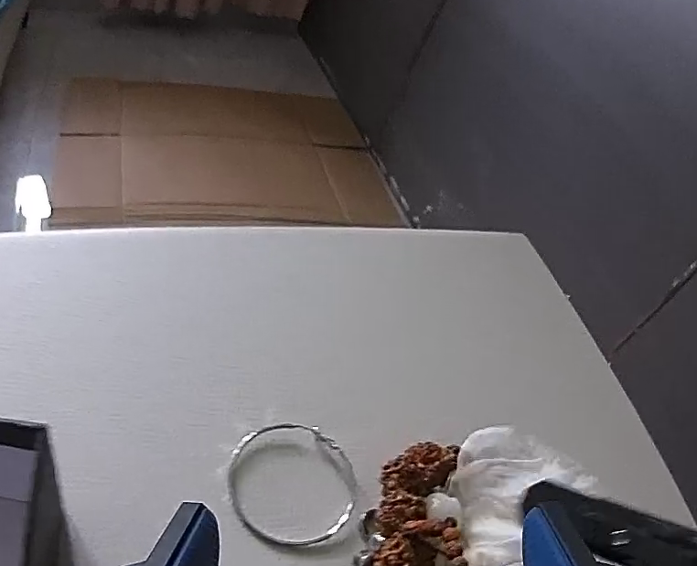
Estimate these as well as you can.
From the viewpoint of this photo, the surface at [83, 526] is 17 cm away.
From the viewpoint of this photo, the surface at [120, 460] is 19 cm away.
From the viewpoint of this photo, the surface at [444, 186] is 104 cm away.
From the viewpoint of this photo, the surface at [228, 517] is 19 cm away.
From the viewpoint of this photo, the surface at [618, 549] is 14 cm away.
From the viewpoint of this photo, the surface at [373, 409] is 25 cm away.
